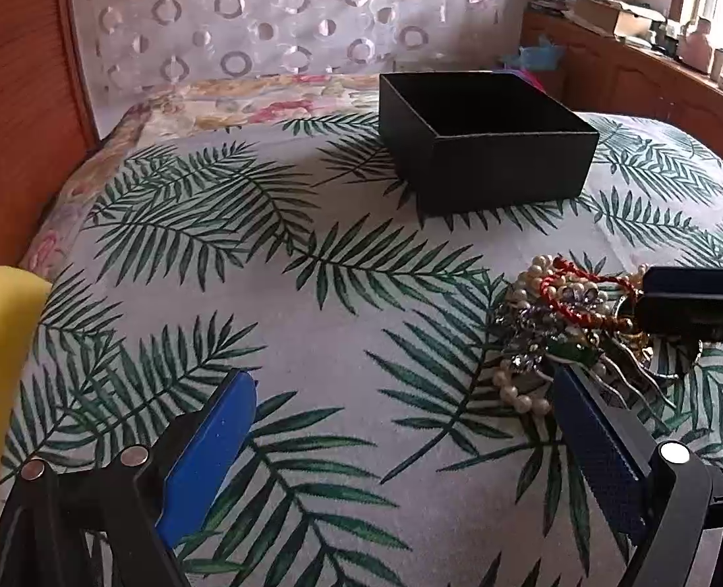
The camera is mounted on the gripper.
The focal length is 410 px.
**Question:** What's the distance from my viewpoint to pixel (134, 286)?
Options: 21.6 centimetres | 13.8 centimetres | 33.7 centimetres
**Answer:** 21.6 centimetres

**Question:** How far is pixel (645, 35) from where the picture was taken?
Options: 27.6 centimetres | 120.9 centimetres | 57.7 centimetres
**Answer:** 120.9 centimetres

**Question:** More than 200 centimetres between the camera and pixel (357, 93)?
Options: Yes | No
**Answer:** No

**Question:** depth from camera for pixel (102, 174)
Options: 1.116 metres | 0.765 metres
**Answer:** 0.765 metres

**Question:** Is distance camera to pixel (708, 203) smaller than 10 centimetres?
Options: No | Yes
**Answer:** No

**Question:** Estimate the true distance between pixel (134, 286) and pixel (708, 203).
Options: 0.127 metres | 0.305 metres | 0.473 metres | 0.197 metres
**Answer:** 0.473 metres

